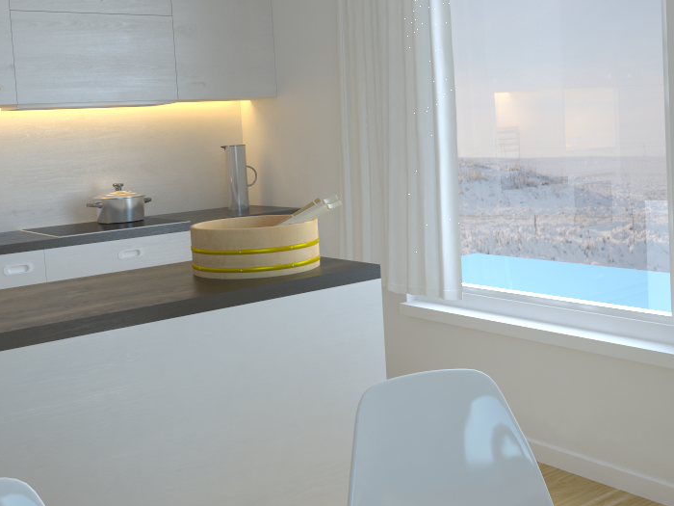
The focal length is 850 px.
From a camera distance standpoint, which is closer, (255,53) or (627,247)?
(627,247)

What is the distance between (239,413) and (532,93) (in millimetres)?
1841

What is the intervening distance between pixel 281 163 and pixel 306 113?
37cm

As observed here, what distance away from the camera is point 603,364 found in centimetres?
315

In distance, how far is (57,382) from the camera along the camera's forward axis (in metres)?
1.90

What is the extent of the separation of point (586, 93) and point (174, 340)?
1.87 metres

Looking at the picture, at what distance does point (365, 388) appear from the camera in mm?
2457

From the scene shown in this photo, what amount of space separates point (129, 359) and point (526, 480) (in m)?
0.95

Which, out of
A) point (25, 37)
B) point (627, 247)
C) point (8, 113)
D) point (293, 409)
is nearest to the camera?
point (293, 409)

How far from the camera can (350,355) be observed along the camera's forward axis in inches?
95.2

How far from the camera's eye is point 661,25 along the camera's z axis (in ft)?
9.43

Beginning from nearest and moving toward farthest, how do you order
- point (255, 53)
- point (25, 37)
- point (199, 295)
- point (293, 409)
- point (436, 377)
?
point (436, 377)
point (199, 295)
point (293, 409)
point (25, 37)
point (255, 53)

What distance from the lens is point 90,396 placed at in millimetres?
1953

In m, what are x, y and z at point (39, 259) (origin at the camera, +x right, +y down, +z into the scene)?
(-1.28, 0.03, 3.65)

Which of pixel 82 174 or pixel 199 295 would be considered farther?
pixel 82 174

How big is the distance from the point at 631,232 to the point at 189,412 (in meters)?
1.78

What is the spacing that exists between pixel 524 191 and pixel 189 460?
1882mm

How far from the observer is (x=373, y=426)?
4.89 feet

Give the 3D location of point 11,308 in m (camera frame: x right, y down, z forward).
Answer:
(-0.80, 0.14, 2.08)

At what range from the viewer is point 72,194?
14.2 feet

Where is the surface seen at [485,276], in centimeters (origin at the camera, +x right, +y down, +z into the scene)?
(63, 10, 367)

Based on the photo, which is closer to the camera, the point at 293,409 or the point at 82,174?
the point at 293,409

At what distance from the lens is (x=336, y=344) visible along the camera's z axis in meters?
2.38
